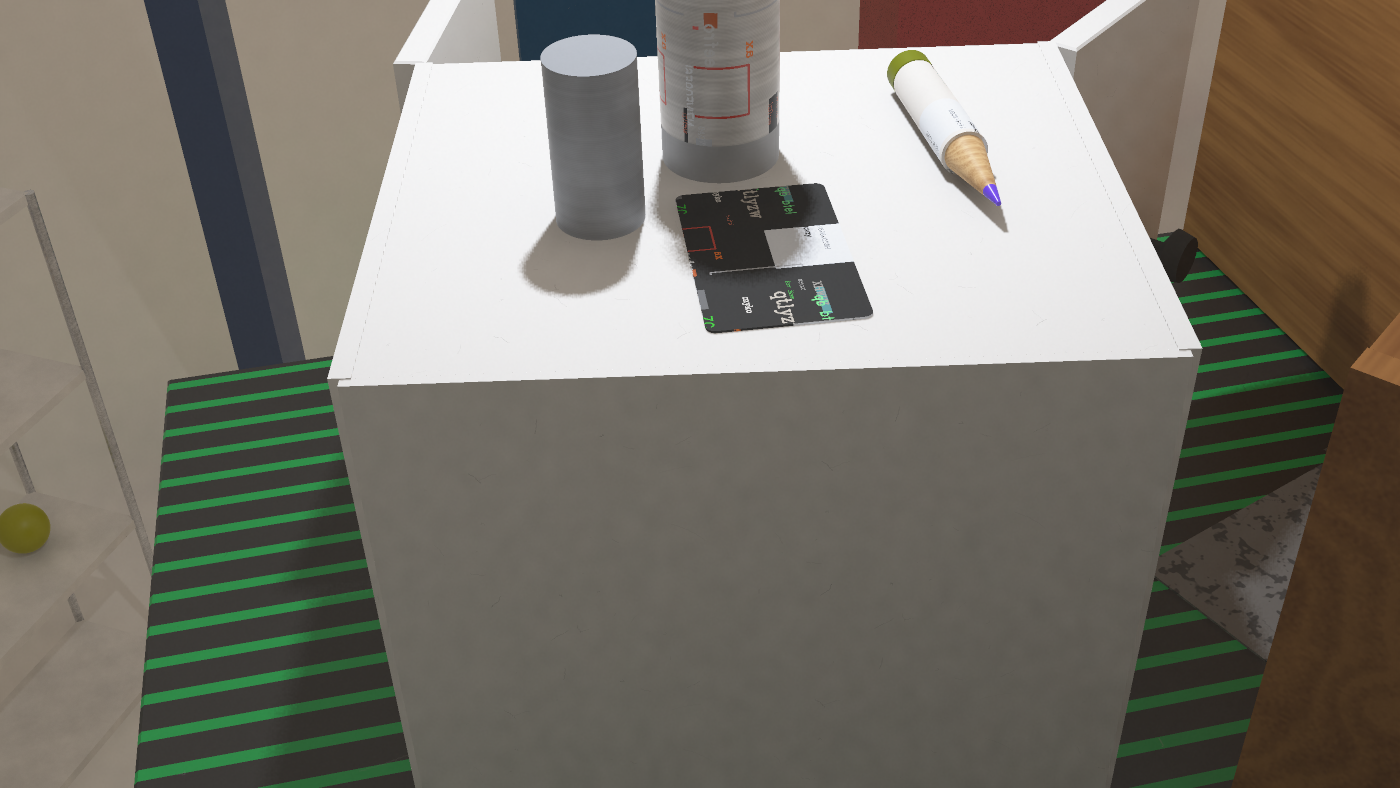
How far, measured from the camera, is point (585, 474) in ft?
1.623

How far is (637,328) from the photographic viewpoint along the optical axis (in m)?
0.492

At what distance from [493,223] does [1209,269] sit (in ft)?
2.092

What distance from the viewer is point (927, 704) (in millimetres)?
565

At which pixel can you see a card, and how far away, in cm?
[770, 259], 52.0 cm

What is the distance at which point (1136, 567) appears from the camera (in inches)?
20.69

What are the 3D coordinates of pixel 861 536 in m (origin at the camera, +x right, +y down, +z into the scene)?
(0.054, 0.047, 0.514)

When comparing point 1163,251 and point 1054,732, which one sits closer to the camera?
point 1054,732

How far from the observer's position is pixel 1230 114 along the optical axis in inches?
38.51

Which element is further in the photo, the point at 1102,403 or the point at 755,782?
the point at 755,782

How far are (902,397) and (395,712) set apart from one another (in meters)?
0.370

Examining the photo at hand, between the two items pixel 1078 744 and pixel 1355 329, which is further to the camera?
pixel 1355 329

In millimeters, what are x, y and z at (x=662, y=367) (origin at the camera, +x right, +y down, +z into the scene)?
(-11, -8, 475)

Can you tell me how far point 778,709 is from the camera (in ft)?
1.853

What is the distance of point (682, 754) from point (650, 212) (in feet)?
0.661

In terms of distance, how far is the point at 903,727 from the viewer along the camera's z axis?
57.2 cm

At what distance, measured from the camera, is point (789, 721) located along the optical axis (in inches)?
22.40

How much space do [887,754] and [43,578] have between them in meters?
1.402
